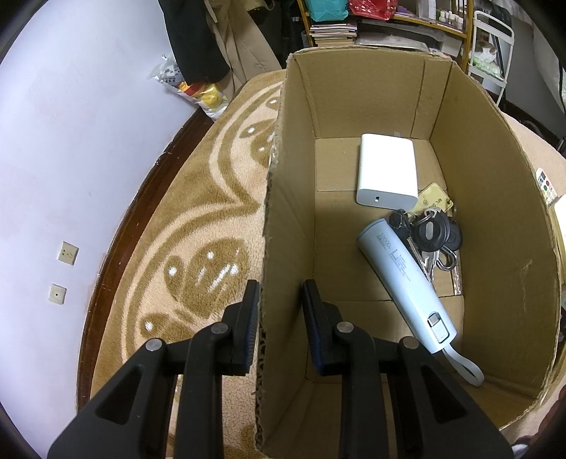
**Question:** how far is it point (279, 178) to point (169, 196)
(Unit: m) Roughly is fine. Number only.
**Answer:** 0.25

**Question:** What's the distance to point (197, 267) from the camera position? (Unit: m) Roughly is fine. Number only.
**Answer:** 0.22

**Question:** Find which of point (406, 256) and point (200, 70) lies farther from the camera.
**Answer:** point (200, 70)

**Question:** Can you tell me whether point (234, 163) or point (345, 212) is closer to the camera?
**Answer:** point (345, 212)

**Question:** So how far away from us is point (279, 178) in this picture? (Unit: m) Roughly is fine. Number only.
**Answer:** 0.09

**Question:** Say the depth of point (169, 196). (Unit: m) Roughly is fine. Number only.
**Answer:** 0.28

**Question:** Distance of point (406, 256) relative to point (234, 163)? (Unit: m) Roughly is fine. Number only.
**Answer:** 0.23

